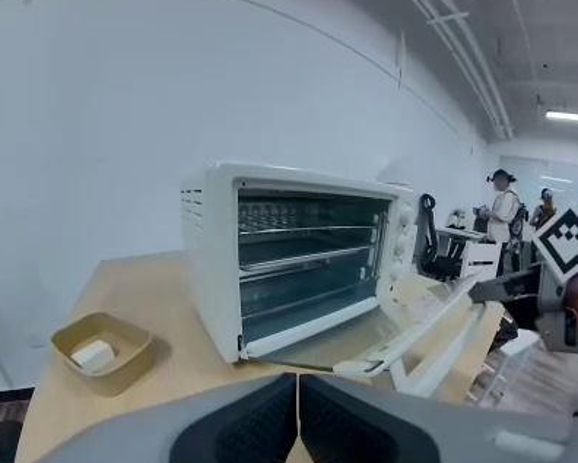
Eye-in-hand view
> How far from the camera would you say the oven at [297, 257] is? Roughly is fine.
341 mm
